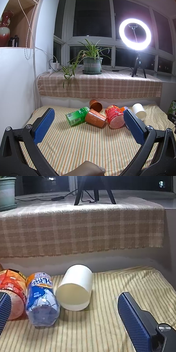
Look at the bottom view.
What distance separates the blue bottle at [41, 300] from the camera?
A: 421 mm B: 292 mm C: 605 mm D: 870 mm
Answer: B: 292 mm
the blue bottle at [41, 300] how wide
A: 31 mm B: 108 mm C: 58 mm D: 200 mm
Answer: C: 58 mm
